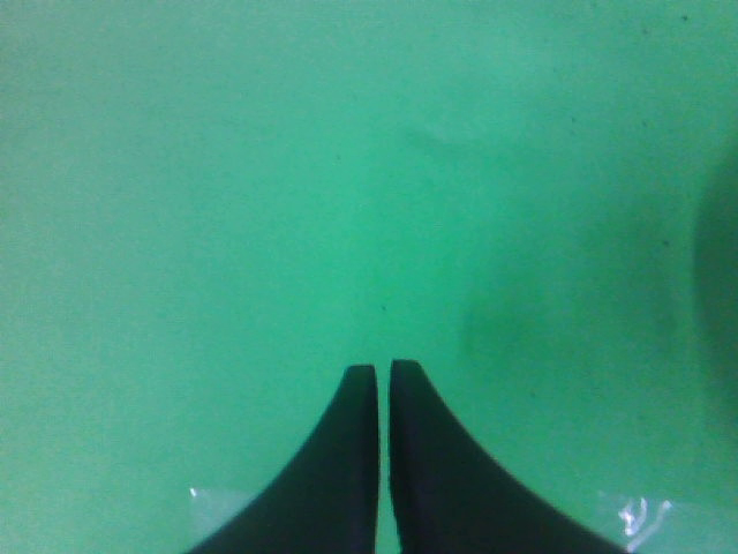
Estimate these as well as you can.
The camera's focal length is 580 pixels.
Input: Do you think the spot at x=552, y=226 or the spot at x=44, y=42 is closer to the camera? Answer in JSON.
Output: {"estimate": "spot at x=552, y=226"}
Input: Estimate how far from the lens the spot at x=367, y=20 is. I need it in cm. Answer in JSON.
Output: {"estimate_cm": 20.8}
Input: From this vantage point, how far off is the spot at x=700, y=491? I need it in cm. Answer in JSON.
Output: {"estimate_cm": 18.7}
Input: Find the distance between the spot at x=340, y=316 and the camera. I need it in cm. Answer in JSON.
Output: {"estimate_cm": 20.7}
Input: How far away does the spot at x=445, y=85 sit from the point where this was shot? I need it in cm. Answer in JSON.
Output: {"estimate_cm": 20.3}
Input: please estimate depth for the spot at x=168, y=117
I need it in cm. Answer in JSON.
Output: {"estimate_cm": 21.9}
